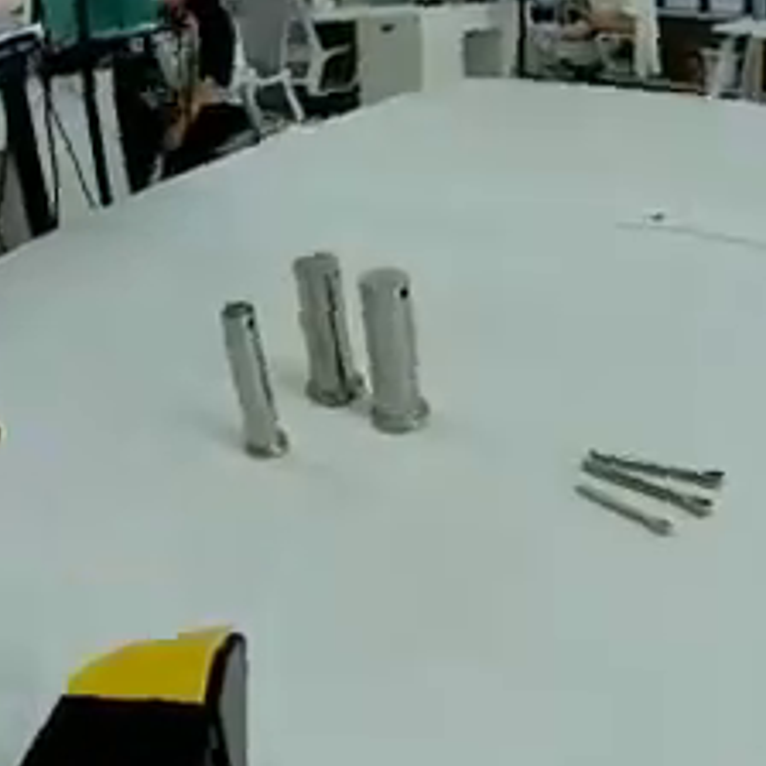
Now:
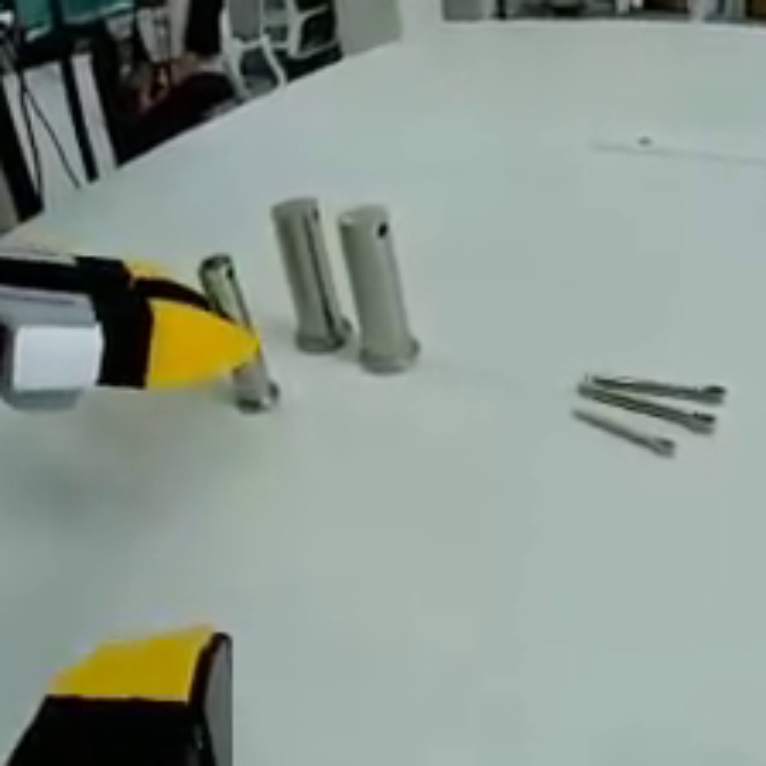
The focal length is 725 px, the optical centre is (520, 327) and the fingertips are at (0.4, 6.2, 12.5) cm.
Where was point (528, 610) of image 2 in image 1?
[526, 671]
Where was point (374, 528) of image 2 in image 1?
[379, 581]
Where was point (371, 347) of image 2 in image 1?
[381, 405]
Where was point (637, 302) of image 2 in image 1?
[643, 382]
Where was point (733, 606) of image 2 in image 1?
[722, 679]
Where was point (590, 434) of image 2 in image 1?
[591, 510]
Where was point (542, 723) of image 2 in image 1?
out of view
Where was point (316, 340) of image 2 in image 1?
[327, 393]
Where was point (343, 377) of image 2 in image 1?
[353, 432]
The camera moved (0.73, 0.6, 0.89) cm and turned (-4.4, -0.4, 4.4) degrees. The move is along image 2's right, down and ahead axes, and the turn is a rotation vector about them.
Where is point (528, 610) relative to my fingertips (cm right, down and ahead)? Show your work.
Match in image 1: (526, 671)
Lens distortion: too large to triangulate
Depth by eye ≈ 18.6 cm
Right of the camera ≈ 0.2 cm
Down from the camera ≈ 7.7 cm
From the fingertips = (right, down, depth) − fingertips = (0.2, 7.7, 18.6) − (0.4, 6.2, 12.5) = (-0.2, 1.5, 6.1) cm
Between the fingers? no
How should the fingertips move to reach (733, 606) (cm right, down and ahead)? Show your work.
Match in image 1: (722, 679)
Lens distortion: too large to triangulate
Depth by eye ≈ 18.1 cm
Right of the camera ≈ 5.8 cm
Down from the camera ≈ 7.6 cm
From the fingertips = (right, down, depth) − fingertips = (5.8, 7.6, 18.1) − (0.4, 6.2, 12.5) = (5.4, 1.4, 5.6) cm
Between the fingers? no
